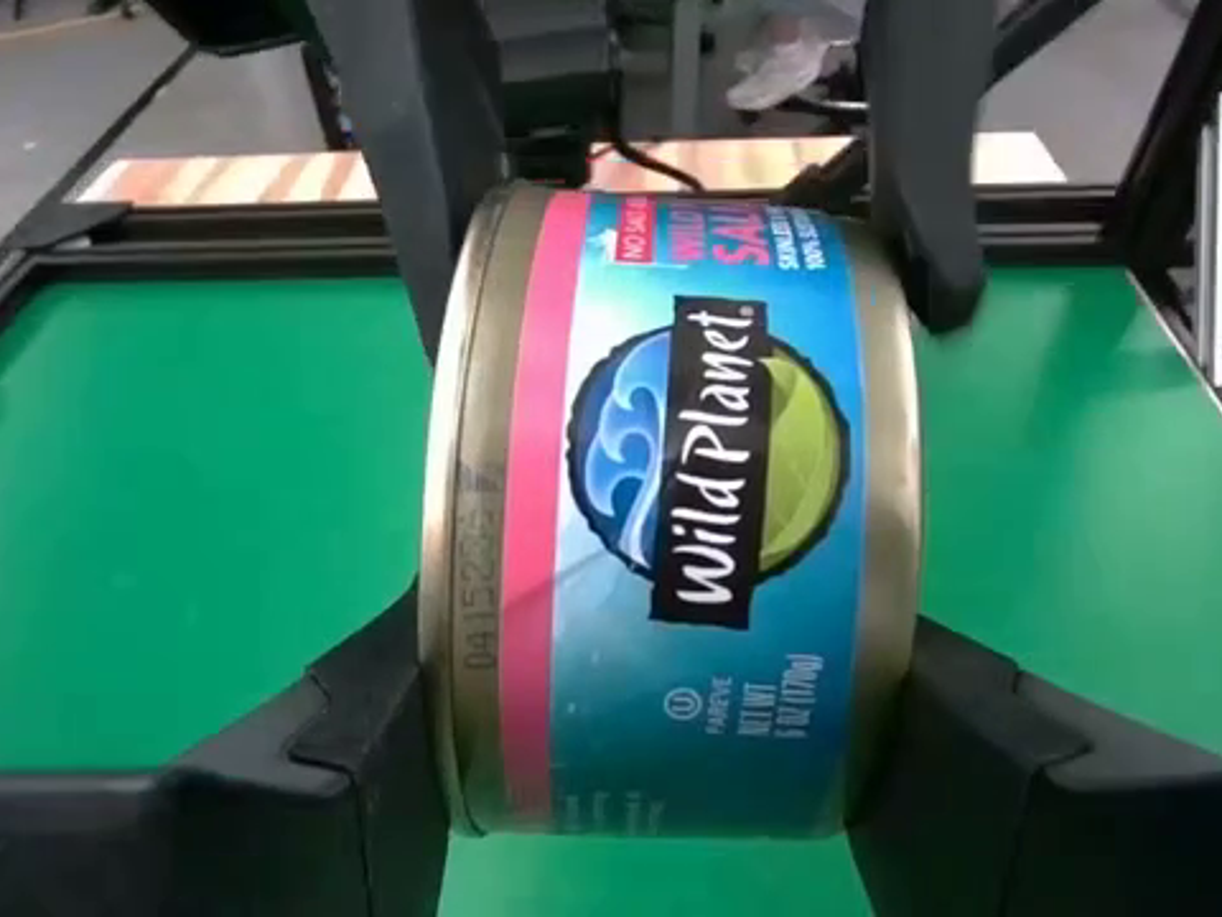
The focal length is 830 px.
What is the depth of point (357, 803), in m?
0.058
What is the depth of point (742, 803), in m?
0.082
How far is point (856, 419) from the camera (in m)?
0.076
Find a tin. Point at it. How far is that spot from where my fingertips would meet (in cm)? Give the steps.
Where the fingertips would meet: at (629, 611), depth ≈ 11.0 cm
Tin: at (673, 526), depth ≈ 7.7 cm
Forward = object depth − fingertip depth = 7.7 − 11.0 = -3.3 cm
Right of the fingertips ≈ 0.1 cm
Down from the fingertips ≈ -1.4 cm
Total distance = √(forward² + right² + down²) = √((-3.3)² + 0.1² + (-1.4)²) = 3.6 cm
